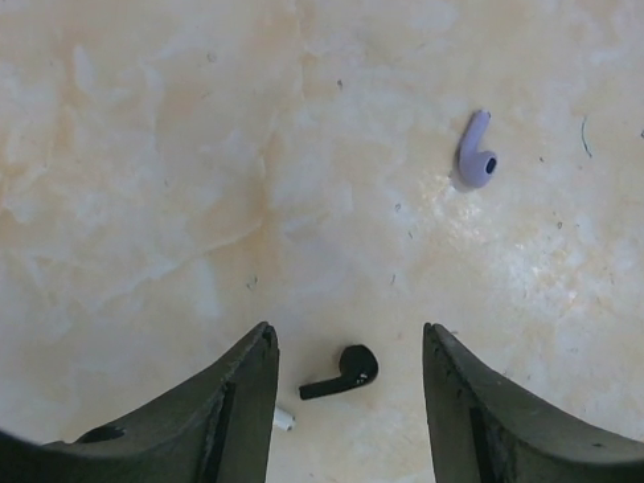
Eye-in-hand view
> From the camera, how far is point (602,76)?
9in
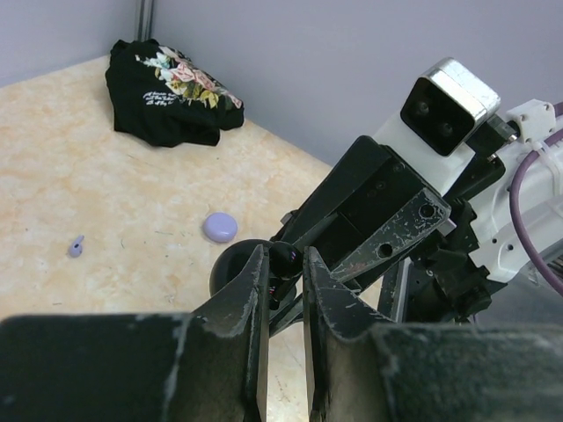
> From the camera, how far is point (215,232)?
19in
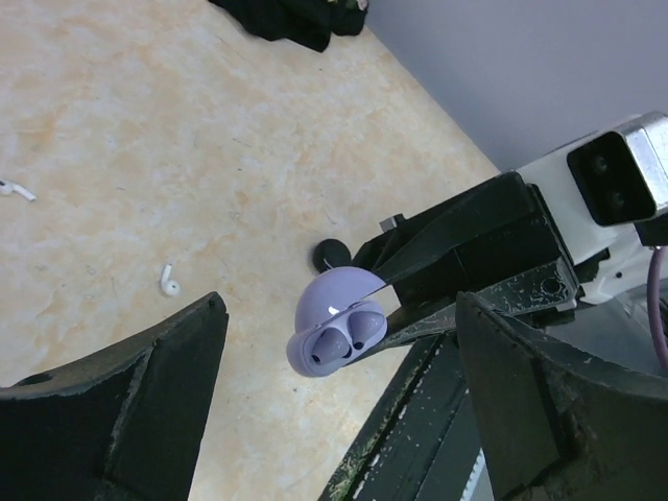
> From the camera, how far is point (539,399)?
3in
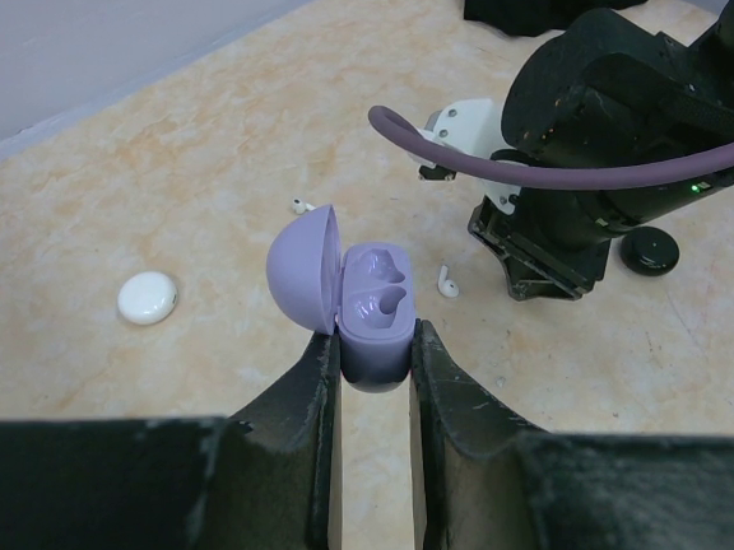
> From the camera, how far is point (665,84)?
8in
